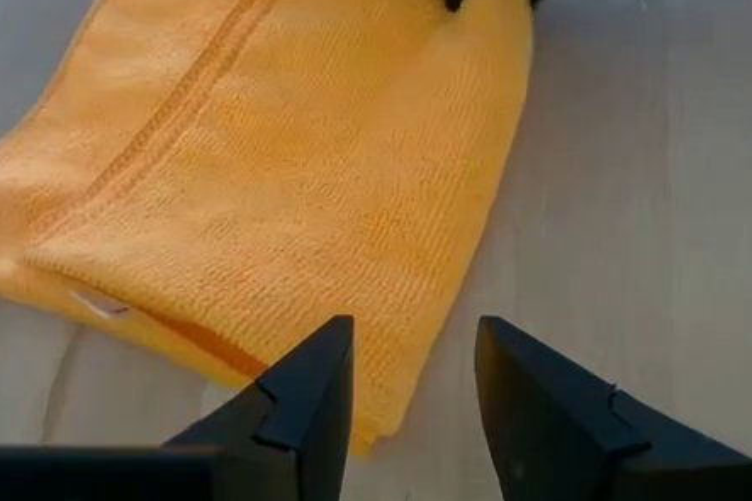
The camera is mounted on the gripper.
State the distance between the gripper fingertips and the bright orange microfiber cloth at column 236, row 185. Answer: 0.109 metres
